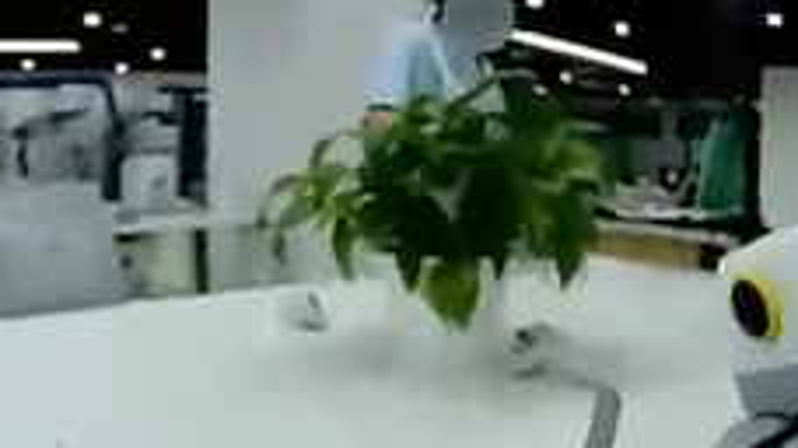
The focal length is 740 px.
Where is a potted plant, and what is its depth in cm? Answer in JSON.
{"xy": [477, 183], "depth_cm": 73.1}
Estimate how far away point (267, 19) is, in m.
3.230
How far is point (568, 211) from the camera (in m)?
0.749
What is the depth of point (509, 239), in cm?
74.5
